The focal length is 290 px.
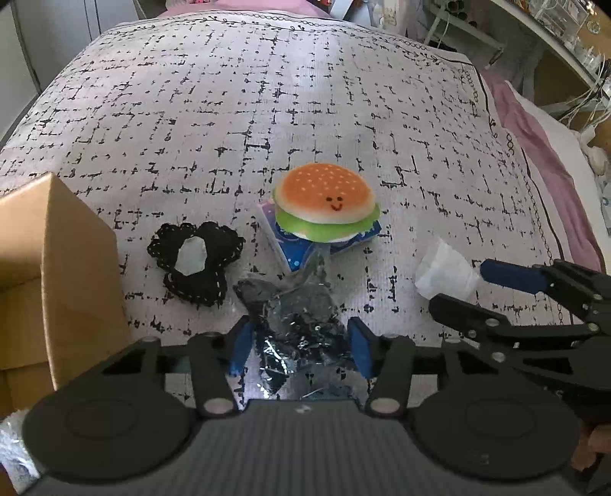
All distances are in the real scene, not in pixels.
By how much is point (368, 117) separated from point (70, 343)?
0.31m

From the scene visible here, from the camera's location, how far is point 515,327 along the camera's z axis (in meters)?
0.10

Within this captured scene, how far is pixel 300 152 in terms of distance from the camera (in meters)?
0.23

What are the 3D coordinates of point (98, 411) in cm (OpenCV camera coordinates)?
(-4.7, 3.6, 4.6)

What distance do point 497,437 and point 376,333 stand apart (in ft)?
0.46

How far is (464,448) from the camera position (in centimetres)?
4.0

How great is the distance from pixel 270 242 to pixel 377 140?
0.15 m

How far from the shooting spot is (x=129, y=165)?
21.3 cm

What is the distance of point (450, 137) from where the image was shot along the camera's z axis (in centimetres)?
28.6

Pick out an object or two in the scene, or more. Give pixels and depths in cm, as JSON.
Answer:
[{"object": "patterned bedspread", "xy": [306, 95], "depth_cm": 27.7}, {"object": "crinkly dark plastic bag", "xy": [298, 324], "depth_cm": 14.5}, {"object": "blue packet", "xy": [294, 250], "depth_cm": 17.6}, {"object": "burger toy", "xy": [327, 204], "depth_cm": 15.2}]

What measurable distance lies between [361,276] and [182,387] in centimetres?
14.1

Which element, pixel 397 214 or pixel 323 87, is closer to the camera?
pixel 397 214

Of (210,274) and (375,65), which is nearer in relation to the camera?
(210,274)

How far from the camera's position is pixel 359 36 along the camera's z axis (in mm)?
374

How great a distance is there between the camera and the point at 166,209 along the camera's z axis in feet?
0.66

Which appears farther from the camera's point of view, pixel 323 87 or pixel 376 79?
pixel 376 79

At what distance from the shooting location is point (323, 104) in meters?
0.27

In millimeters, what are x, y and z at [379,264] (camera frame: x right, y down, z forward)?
(56, 7, 200)
